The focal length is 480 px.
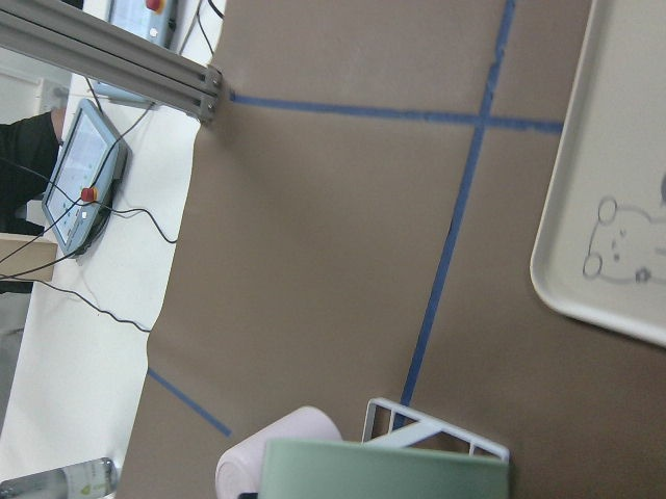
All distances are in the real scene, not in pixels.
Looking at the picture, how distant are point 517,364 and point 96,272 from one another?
91.2 centimetres

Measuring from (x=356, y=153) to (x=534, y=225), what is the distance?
0.640 ft

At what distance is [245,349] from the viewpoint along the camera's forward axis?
1.923 ft

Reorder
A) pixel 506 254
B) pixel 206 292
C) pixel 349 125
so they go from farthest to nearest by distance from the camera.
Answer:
pixel 206 292
pixel 349 125
pixel 506 254

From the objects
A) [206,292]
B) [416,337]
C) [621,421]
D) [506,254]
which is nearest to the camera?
[621,421]

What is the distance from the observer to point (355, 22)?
512 millimetres

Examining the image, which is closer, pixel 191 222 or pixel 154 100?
pixel 154 100

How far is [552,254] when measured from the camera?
38.1 cm

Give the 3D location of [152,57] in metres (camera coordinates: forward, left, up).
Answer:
(0.563, 0.211, 0.227)

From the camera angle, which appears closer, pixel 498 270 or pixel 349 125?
pixel 498 270

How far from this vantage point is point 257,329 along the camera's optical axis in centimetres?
57.5

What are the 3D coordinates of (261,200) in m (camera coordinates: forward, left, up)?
(0.584, 0.087, 0.063)

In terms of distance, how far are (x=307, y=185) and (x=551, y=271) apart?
0.892ft

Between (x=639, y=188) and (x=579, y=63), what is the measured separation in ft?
0.351

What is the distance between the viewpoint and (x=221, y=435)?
1.970ft

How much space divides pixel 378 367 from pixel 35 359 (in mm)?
1069

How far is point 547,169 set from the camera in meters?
0.388

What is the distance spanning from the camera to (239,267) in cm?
60.0

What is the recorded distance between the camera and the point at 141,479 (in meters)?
0.695

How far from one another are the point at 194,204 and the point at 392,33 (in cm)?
34.4

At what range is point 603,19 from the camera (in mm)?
365

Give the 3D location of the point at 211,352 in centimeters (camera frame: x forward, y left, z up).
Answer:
(62.2, 15.6, -12.9)
